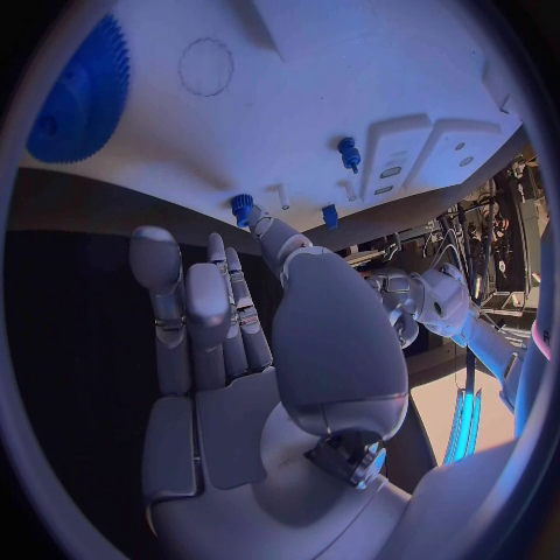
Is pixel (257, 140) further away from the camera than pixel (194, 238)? No.
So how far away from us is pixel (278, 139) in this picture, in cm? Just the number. 9.0
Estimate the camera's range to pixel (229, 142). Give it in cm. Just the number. 8.3
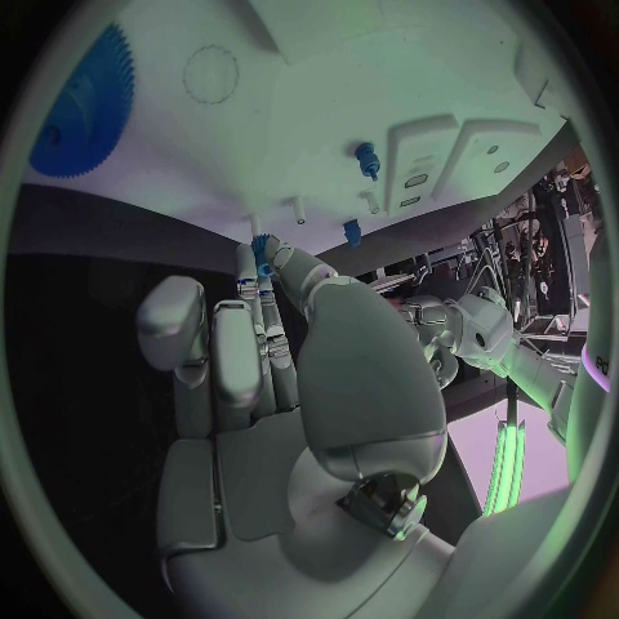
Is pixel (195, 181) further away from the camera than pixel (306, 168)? No.
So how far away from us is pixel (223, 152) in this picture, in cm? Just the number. 8.0
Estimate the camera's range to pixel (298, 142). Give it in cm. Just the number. 9.0
